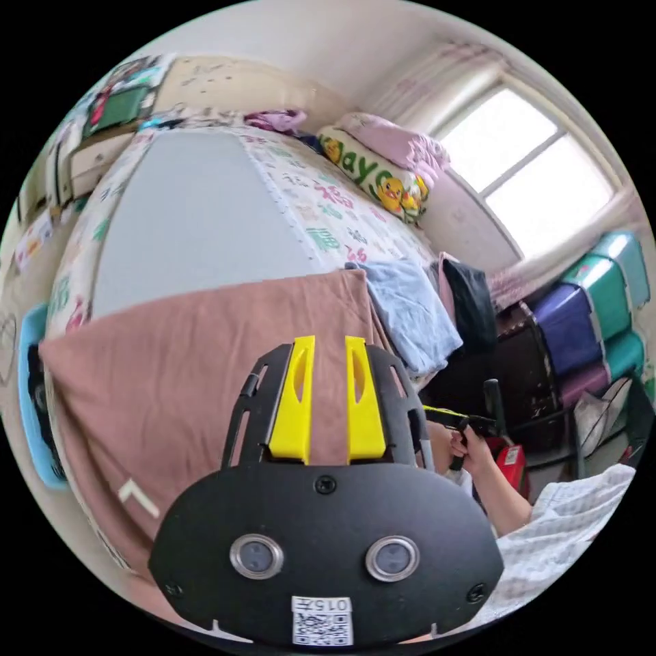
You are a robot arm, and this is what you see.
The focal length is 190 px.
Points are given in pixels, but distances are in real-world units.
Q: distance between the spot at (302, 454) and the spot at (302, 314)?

269 mm

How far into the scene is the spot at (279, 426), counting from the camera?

69 mm

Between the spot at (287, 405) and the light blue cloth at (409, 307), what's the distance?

440 mm

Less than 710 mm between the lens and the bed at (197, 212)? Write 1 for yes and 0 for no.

1

